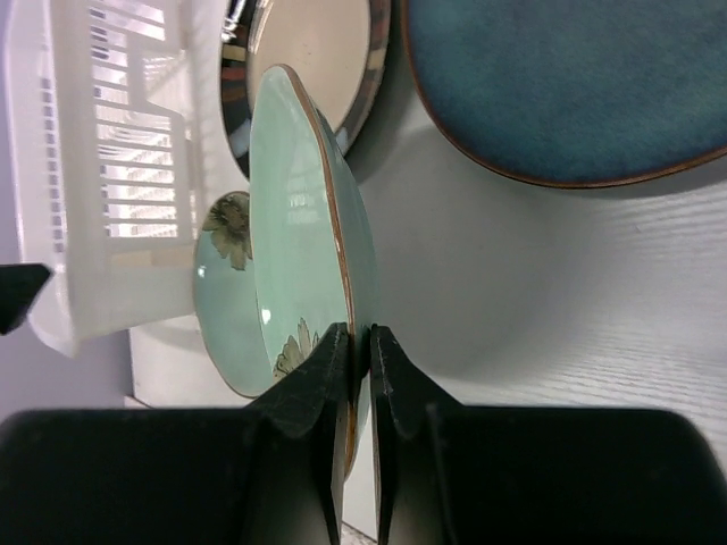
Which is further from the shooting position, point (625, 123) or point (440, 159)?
point (440, 159)

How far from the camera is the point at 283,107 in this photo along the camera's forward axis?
0.555 feet

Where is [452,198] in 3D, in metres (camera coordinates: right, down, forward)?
(0.055, -0.043, 0.267)

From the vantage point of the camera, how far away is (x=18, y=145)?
2.043 ft

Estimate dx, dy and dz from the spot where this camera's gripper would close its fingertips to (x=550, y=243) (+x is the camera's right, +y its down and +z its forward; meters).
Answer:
(0.096, -0.035, 0.077)

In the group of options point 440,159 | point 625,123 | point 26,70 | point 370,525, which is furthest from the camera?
point 26,70

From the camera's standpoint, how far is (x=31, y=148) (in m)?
0.63

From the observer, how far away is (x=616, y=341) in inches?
8.10

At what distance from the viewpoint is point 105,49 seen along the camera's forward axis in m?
0.45

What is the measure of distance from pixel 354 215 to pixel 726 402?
167mm

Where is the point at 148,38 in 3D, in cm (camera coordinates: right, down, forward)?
(-23.2, -25.5, 48.5)

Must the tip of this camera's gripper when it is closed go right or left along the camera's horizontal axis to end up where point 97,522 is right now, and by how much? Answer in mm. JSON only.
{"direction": "left", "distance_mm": 17}

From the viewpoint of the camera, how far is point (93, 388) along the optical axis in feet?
2.50

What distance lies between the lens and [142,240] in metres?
0.47

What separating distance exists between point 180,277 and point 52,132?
0.35m

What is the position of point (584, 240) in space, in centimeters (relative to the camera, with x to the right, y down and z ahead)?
(10.8, -1.5, 21.3)

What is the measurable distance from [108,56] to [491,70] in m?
0.41

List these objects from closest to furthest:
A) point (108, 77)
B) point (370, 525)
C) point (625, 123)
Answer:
point (625, 123)
point (370, 525)
point (108, 77)

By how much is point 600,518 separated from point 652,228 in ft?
0.66

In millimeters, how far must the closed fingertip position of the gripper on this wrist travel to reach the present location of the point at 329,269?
35

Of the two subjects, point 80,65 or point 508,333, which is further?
point 80,65

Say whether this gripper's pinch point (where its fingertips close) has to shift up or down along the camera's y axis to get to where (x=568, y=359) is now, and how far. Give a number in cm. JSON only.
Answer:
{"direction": "down", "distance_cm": 2.4}

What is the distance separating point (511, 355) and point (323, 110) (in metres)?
0.22

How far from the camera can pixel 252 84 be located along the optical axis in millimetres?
401

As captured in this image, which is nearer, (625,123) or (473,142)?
(625,123)

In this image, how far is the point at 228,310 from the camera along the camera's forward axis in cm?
48.2

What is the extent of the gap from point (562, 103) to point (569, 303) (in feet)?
0.31
